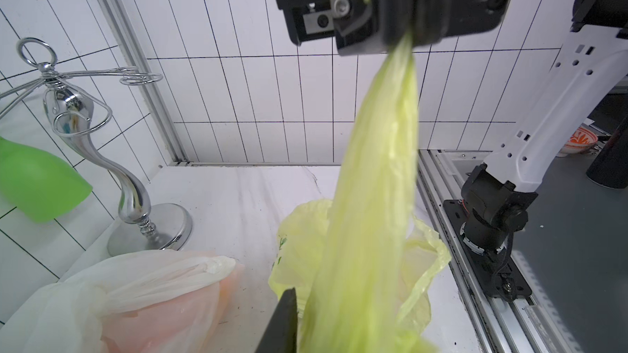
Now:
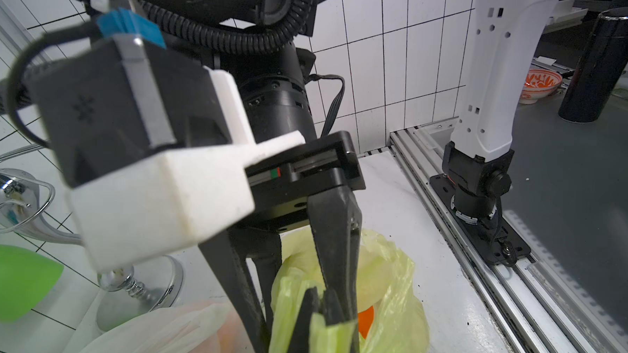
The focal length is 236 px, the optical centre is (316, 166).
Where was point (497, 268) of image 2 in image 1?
[494, 301]
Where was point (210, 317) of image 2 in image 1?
[217, 266]
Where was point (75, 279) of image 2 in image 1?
[95, 205]
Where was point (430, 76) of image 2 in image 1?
[465, 105]
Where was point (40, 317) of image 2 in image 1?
[59, 228]
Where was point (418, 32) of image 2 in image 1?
[464, 59]
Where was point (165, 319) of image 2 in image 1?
[175, 257]
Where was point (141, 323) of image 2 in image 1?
[152, 255]
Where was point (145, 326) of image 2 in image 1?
[156, 258]
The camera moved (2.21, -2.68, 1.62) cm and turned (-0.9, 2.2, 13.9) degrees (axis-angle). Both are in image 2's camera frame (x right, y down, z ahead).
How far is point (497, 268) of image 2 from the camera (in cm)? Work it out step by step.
Same point in image 1: (494, 301)
Lens distortion: small, but non-square pixels can throw off triangulation
Depth: about 36.1 cm
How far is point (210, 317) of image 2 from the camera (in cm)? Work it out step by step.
Same point in image 1: (217, 266)
Lens distortion: small, but non-square pixels can throw off triangulation
Depth: about 30.0 cm
